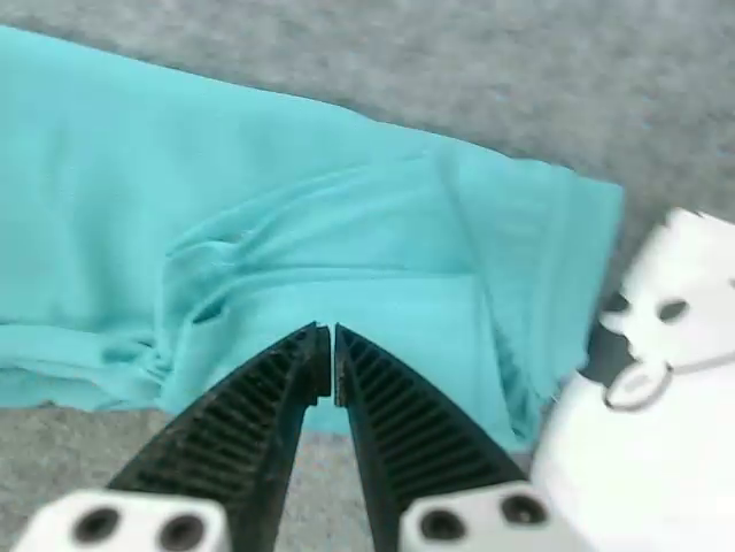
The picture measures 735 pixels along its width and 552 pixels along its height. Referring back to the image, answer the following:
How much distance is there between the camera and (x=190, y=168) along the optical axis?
0.180m

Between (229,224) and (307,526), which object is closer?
(229,224)

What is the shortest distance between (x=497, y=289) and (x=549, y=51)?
0.260 feet

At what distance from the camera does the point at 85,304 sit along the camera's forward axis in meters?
0.193

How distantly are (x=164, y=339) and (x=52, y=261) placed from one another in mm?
50

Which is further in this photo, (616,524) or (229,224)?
(616,524)

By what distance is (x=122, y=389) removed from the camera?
0.199 m

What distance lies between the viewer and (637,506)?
0.663 ft

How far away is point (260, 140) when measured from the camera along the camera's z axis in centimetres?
17.7

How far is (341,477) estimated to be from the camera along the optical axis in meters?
0.224

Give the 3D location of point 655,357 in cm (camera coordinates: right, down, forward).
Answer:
(10.5, 3.1, 18.7)

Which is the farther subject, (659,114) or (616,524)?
(616,524)

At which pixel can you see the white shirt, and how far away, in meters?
[655,381], 0.193 meters

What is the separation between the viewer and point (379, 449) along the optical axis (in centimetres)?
9.3

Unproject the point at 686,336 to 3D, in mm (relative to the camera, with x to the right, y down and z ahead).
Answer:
(114, 23, 183)

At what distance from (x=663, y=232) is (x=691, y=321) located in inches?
1.34

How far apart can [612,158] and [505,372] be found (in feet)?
0.272

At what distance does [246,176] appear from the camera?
0.179 meters
